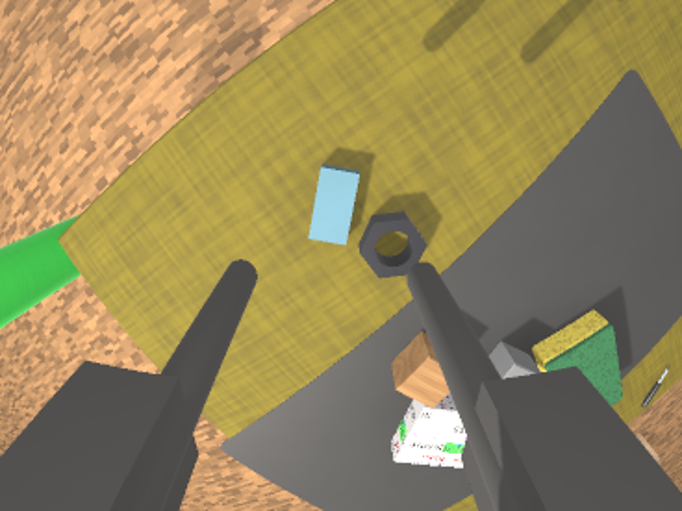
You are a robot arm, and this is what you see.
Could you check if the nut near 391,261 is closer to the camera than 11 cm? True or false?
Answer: False.
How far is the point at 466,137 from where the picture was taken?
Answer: Approx. 24.7 cm.
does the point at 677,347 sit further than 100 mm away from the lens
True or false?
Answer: True.
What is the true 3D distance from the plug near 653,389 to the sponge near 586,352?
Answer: Approx. 17.7 cm.
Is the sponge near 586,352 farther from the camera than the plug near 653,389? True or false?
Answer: False.
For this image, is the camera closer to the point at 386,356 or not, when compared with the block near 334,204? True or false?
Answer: False.
